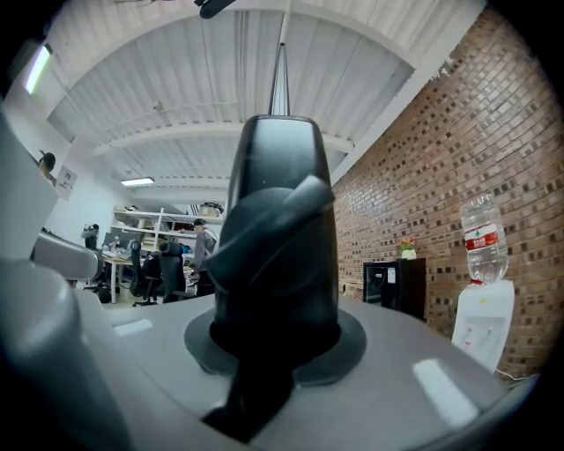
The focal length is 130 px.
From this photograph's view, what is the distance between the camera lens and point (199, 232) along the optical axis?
50.40 inches

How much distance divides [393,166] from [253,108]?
1.582 meters

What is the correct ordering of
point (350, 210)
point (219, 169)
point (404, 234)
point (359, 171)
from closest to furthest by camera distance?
point (404, 234)
point (359, 171)
point (350, 210)
point (219, 169)

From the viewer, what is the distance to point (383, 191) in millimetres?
1110

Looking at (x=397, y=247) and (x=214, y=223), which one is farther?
(x=214, y=223)

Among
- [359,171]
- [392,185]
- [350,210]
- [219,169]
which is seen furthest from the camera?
[219,169]

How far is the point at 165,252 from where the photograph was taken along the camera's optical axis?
1.041 m

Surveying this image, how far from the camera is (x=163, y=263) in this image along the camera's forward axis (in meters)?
0.988

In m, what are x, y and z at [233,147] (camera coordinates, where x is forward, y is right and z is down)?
(1.805, -0.722, -1.137)

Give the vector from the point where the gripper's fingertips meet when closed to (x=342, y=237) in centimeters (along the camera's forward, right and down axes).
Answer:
(170.3, 87.6, 16.1)

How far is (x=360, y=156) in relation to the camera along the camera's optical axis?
141.1cm

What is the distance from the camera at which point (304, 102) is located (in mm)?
1154

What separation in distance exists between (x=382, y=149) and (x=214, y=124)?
1.939 m

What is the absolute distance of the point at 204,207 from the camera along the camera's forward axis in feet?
7.493

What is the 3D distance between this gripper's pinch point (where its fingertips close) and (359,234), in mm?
1645

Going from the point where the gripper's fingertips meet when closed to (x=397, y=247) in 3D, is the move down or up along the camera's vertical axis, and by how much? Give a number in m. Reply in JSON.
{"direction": "down", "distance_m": 0.162}

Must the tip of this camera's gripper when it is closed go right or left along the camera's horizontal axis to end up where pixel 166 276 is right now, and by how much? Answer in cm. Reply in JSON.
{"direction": "left", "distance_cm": 107.0}

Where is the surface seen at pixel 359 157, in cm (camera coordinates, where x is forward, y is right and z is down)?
(143.9, 96.9, -81.9)

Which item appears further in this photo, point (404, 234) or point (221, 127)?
point (221, 127)

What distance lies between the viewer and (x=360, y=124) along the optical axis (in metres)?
1.321

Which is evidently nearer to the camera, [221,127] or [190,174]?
[221,127]

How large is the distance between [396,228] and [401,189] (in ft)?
1.123

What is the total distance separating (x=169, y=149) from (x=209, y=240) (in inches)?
71.56

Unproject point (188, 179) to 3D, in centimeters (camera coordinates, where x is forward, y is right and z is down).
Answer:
(248.2, -203.1, -94.1)

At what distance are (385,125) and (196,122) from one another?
220.7 centimetres

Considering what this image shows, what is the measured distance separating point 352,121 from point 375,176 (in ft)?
2.570

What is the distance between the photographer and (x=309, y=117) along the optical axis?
4.395ft
